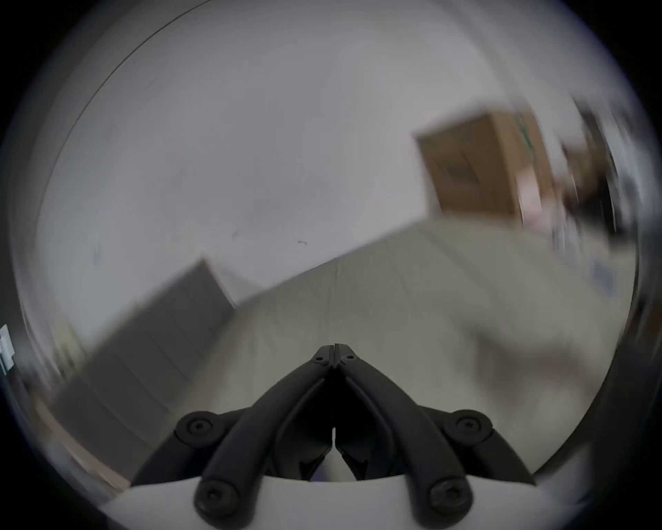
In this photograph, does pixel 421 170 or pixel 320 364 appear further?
pixel 421 170

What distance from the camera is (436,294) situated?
1.754 ft

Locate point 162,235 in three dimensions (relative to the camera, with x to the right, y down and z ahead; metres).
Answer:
(-1.107, -0.201, 0.963)

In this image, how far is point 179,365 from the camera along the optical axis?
52.7 centimetres

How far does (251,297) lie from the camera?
114.3cm

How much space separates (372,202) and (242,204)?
2.427 ft

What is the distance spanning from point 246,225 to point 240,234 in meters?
0.070

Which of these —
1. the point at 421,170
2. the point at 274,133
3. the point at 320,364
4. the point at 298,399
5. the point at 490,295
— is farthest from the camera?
the point at 421,170

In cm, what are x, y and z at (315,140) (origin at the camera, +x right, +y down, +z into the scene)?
(-8.8, -68.7, 93.5)

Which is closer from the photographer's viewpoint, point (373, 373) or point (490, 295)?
point (373, 373)

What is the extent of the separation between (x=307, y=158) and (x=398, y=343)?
981 mm

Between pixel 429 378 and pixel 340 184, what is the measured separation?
3.265 feet

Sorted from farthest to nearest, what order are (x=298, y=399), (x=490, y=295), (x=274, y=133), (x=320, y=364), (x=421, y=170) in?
(x=421, y=170) → (x=274, y=133) → (x=490, y=295) → (x=320, y=364) → (x=298, y=399)

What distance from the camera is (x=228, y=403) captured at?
0.407m

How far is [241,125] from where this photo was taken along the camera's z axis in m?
0.844

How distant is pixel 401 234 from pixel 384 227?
0.364 ft

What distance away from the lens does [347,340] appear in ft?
1.706

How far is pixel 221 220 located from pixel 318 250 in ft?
1.975

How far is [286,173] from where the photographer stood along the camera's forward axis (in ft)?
3.203

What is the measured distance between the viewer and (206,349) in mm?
713

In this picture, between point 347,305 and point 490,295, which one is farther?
point 347,305

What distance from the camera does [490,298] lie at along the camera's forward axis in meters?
0.412

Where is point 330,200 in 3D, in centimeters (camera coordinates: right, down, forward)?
(-0.7, -36.3, 105.5)
